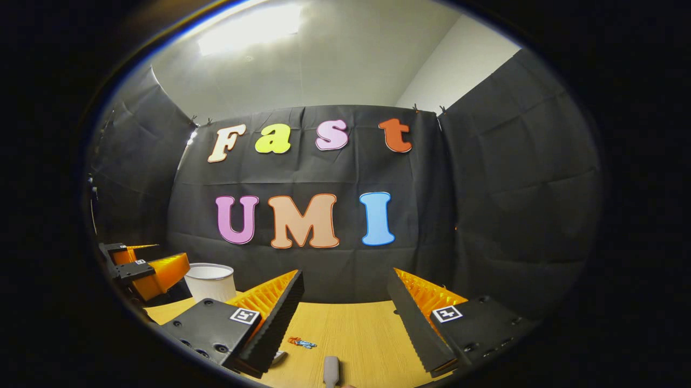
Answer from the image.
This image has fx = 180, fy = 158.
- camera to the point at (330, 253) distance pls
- ~32.4 inches
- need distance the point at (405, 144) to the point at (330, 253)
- ~33.0 inches
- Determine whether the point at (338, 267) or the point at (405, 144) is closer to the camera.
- the point at (338, 267)
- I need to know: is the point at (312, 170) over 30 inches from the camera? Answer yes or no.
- yes
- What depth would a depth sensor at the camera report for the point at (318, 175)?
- ~35.7 inches
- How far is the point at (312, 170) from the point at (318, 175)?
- ~2.1 inches
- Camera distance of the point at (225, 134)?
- ~38.2 inches
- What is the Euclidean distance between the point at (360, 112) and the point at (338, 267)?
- ~42.5 inches
